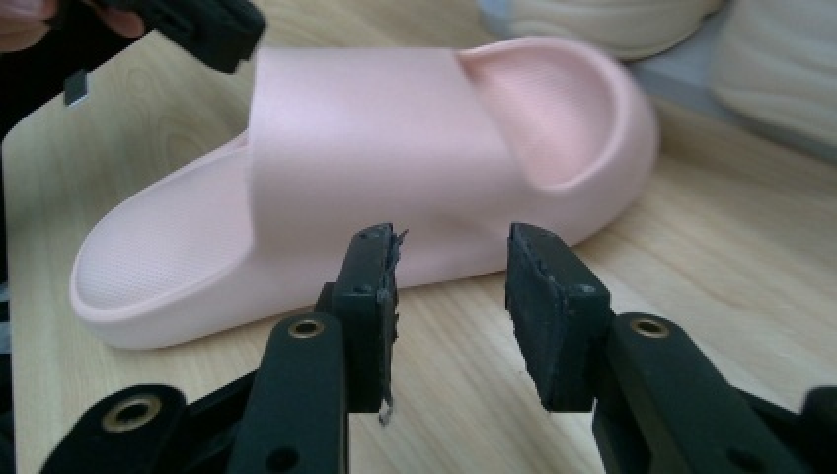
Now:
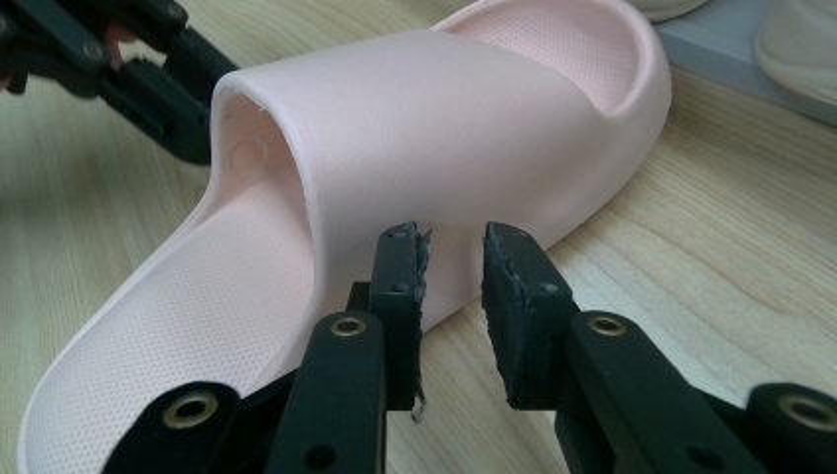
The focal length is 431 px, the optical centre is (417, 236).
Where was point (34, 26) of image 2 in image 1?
moved
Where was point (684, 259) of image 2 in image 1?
[650, 262]
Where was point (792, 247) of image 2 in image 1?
[745, 249]
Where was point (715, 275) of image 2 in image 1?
[678, 276]
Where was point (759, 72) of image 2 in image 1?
[713, 95]
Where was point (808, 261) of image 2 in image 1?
[759, 261]
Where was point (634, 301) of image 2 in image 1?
hidden
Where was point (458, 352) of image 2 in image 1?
[448, 351]
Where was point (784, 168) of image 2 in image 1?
[738, 180]
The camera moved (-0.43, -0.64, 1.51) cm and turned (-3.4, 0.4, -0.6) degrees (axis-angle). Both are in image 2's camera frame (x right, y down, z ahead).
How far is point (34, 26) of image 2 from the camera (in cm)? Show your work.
In image 1: it moved, so can't triangulate
Depth by eye: about 13.9 cm
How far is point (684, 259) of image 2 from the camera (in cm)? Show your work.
In image 1: (650, 262)
Lens distortion: small
Corrected for the turn = (650, 262) rotated by (3.4, -0.4, 0.6) degrees = (646, 239)
Shift in x = 646 - 684 = -38 px
Pixels from centre = 646 - 417 = 229 px
Depth = (focal length * move right - pixels from centre * move ahead) / shift = (431 * (-0.43) - 229 * 1.51) / (-38) = (-185.33 - 345.79) / (-38) = -531.12 / (-38) = 14.0 cm
